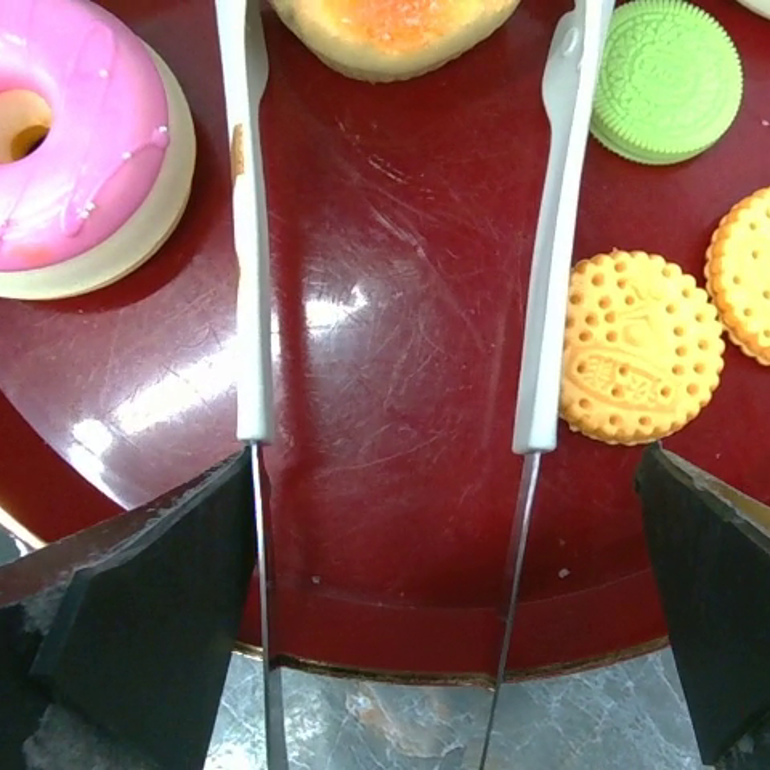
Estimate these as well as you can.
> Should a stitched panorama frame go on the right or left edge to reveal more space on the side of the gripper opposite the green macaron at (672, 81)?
Left
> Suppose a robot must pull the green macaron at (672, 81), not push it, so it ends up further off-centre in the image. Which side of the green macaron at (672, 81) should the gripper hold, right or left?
Right
